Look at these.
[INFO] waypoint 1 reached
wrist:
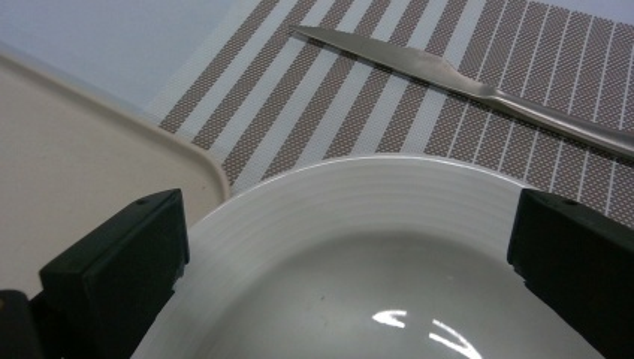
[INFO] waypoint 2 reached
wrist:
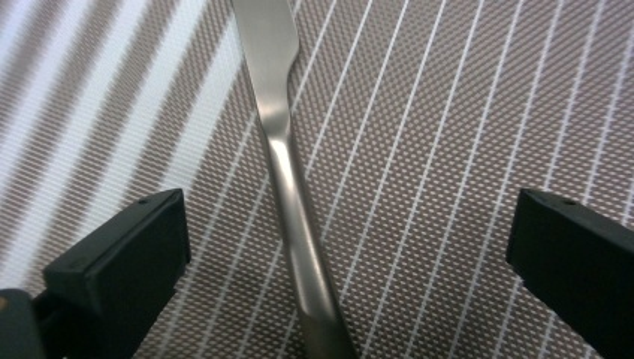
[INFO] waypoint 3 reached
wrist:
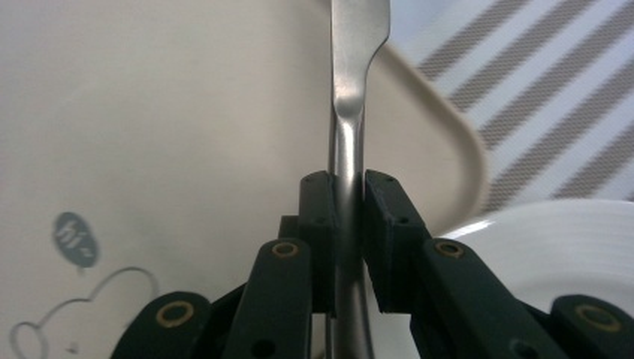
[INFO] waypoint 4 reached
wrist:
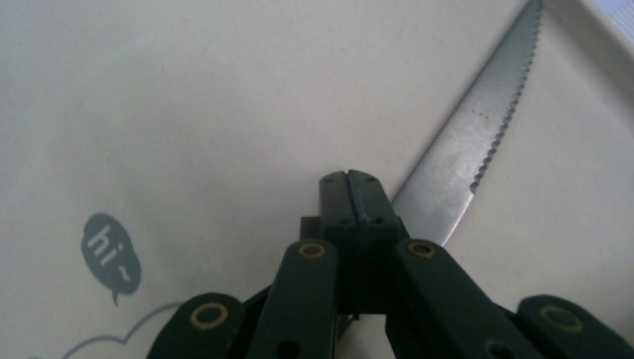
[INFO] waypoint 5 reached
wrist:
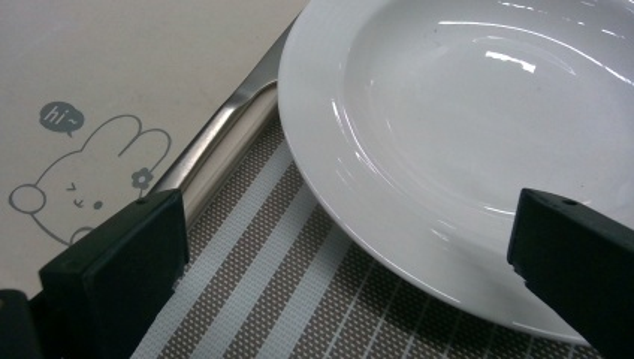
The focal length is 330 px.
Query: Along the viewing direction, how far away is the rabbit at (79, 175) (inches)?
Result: About 6.6 inches from the camera.
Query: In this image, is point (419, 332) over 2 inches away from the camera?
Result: yes
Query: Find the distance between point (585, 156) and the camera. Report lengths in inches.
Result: Point (585, 156) sits about 6.0 inches away.
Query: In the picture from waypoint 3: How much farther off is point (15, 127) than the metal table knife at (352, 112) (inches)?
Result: Close to 2.4 inches.
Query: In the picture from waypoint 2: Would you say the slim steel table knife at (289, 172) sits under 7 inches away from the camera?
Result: yes
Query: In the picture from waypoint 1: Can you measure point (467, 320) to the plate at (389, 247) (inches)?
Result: 1.7 inches
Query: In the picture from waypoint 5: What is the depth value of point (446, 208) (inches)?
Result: 5.7 inches, roughly.
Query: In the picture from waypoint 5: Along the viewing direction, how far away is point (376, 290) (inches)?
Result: Roughly 5.3 inches.
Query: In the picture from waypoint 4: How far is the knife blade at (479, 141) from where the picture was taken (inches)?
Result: Around 4.4 inches.
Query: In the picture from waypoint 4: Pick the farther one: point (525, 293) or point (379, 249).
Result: Point (525, 293), by depth.
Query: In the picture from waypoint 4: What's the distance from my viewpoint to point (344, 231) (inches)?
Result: Estimated at 3.0 inches.
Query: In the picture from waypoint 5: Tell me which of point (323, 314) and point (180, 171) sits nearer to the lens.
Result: Point (323, 314), by the look of it.
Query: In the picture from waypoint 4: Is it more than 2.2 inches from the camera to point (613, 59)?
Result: yes
